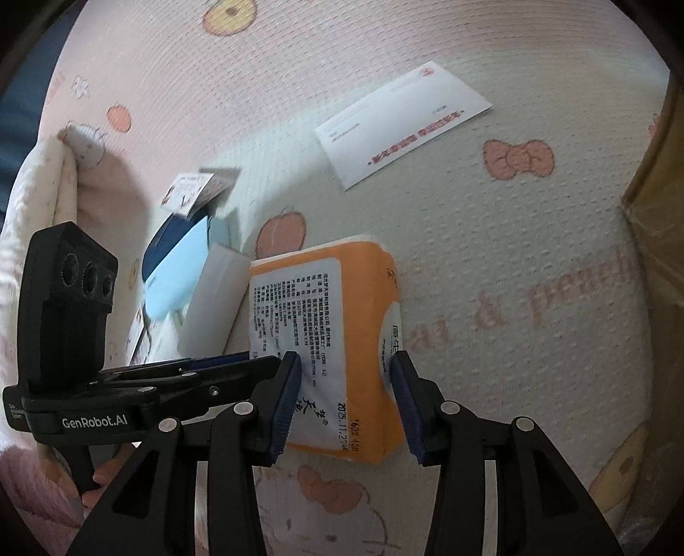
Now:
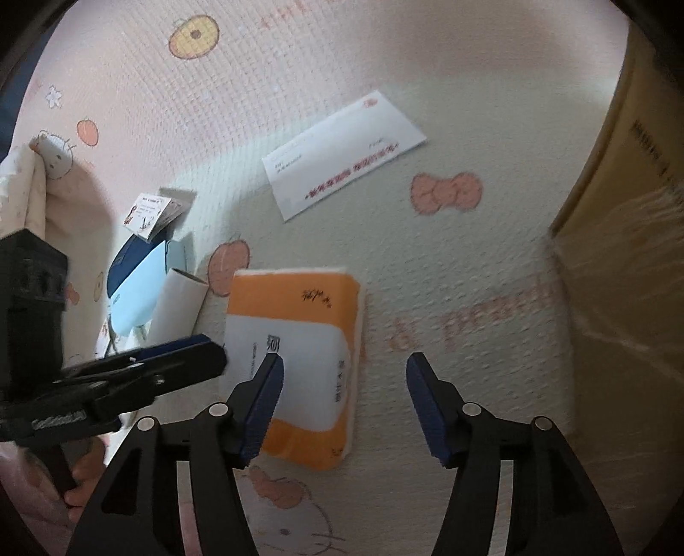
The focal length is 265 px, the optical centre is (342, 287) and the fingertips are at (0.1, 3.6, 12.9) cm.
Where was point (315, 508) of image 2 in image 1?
[372, 513]
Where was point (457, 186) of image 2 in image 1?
[530, 152]
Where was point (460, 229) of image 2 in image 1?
[539, 196]
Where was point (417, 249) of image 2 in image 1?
[499, 216]
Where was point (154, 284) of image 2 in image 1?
[194, 264]
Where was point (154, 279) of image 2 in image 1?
[194, 258]
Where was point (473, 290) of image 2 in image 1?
[558, 260]
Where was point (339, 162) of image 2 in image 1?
[401, 128]
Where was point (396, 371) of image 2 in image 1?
[480, 352]
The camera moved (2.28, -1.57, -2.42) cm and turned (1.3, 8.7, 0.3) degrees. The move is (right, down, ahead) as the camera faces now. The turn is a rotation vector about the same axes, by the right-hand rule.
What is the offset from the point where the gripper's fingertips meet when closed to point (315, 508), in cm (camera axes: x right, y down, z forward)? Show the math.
Same point in image 1: (372, 513)
Lens distortion: too large to triangulate
Depth by eye ≈ 15.3 cm
Right of the camera ≈ -2.1 cm
Down from the camera ≈ 17.4 cm
Offset = (right, down, depth) − fingertips = (-2.1, 17.4, 15.3) − (0.1, 3.6, 12.9) = (-2.2, 13.8, 2.4) cm
Would the fingertips close on that exact spot? no
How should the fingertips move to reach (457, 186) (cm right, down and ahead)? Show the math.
Same point in image 1: (530, 152)
Lens distortion: too large to triangulate
Depth by eye ≈ 17.8 cm
Right of the camera ≈ 8.8 cm
Down from the camera ≈ -7.8 cm
Offset = (right, down, depth) − fingertips = (8.8, -7.8, 17.8) − (0.1, 3.6, 12.9) = (8.7, -11.4, 4.9) cm
Would the fingertips close on that exact spot? no
